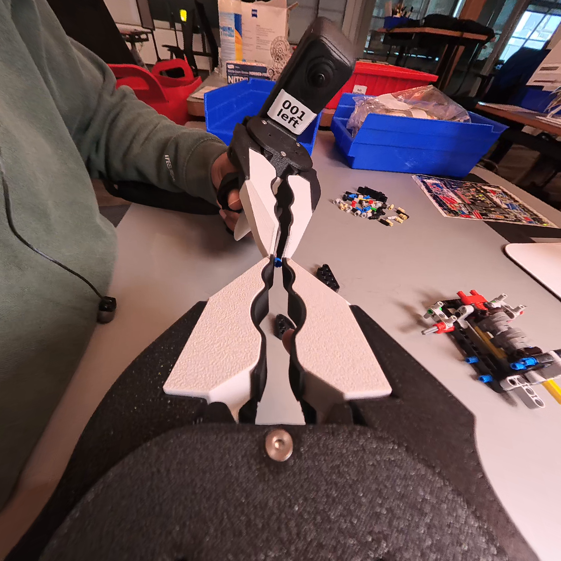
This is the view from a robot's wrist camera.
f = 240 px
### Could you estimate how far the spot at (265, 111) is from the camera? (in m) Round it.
around 0.23 m

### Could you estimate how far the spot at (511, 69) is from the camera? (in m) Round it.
around 2.65 m

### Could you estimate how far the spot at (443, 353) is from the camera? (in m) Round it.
around 0.21 m

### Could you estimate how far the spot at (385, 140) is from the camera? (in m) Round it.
around 0.46 m

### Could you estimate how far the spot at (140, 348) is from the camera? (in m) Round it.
around 0.19 m

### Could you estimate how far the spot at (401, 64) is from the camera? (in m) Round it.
around 3.14 m

